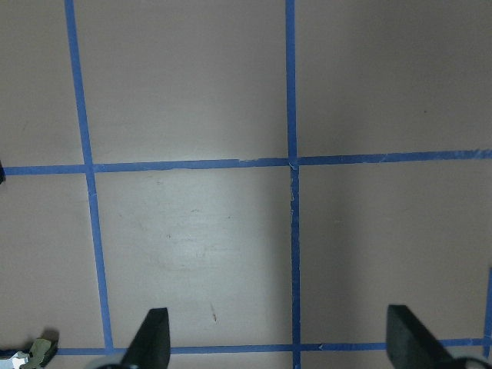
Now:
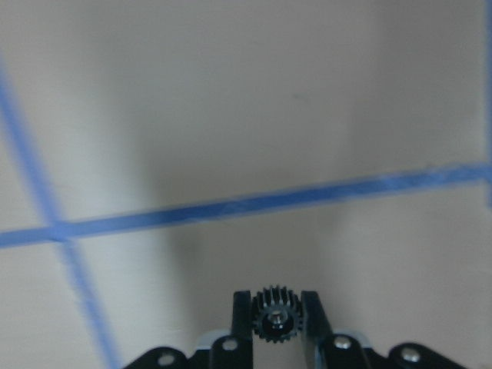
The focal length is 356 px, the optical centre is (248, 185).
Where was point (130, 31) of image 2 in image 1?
[319, 55]
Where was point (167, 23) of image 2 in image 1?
[338, 53]
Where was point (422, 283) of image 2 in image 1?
[447, 199]
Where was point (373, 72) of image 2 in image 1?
[430, 86]
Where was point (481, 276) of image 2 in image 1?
[477, 197]
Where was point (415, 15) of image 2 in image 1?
[451, 62]
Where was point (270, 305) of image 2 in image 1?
on the gripper
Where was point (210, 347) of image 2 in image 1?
on the gripper
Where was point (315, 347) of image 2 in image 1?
on the gripper
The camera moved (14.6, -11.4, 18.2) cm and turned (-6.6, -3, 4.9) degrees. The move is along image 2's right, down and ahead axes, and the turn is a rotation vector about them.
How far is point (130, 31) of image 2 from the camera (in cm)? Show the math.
In image 1: (319, 55)
Lens distortion: small
With the camera's turn undone = (319, 55) rotated by (6.6, 3, -4.9) degrees = (329, -2)
Parallax in x = 329 - 130 = 199 px
Pixels from centre = 329 - 248 = 81 px
Depth = (focal length × move right - pixels from centre × move ahead) / parallax = (356 × 14.6 - 81 × 18.2) / 199 = (5197.6 - 1474.2) / 199 = 3723.4 / 199 = 18.7 cm
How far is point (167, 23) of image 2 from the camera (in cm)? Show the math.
In image 1: (338, 53)
Lens distortion: small
With the camera's turn undone = (338, 53) rotated by (6.6, 3, -4.9) degrees = (349, -7)
Parallax in x = 349 - 167 = 182 px
Pixels from centre = 349 - 248 = 101 px
Depth = (focal length × move right - pixels from centre × move ahead) / parallax = (356 × 14.6 - 101 × 18.2) / 182 = (5197.6 - 1838.2) / 182 = 3359.4 / 182 = 18.5 cm
